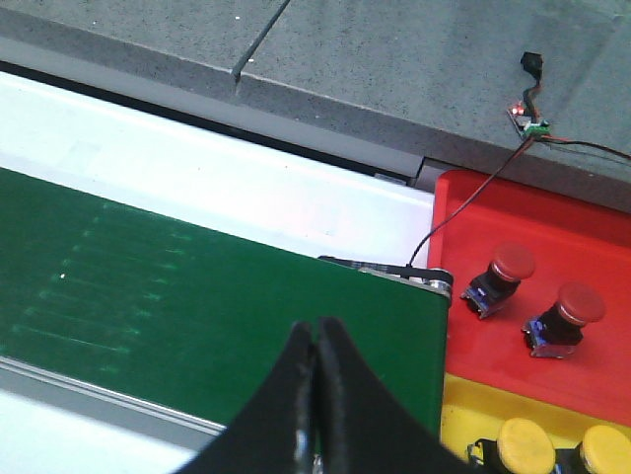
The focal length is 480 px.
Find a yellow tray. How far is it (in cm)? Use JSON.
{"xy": [476, 409], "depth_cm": 40.6}
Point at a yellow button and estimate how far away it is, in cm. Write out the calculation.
Pixel: (525, 446)
Edges: (498, 445), (552, 445)
Apparent size = 552 - 498 = 54 px
Physical size ~ 3.6 cm
Distance from the camera = focal length * physical size / apparent size = 480 * 3.6 / 54 = 32.0 cm
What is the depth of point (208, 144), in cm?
58.2
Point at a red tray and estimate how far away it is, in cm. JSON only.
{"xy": [579, 241], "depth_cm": 55.3}
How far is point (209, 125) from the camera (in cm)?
59.7
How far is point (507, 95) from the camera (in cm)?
56.1
